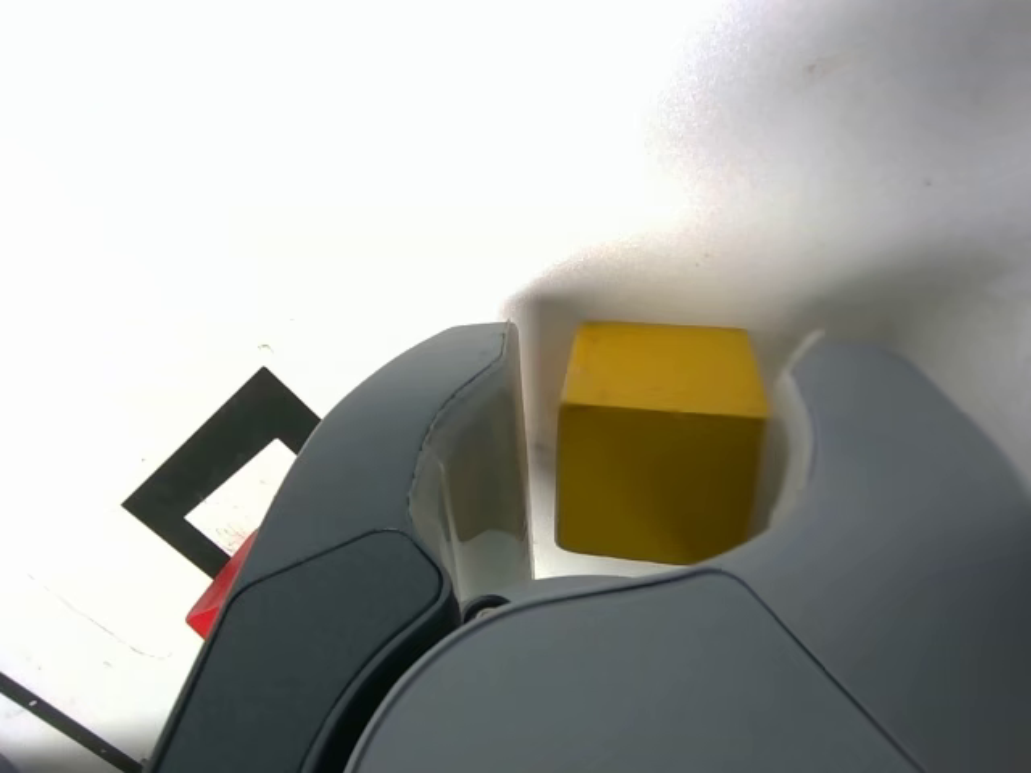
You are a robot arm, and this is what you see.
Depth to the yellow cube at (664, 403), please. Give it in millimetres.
I'd say 119 millimetres.
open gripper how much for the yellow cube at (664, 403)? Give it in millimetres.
About 37 millimetres.
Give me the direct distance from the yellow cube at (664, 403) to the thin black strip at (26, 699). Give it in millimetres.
About 379 millimetres apart.
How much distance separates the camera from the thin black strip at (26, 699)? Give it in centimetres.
Depth: 32.1 centimetres.
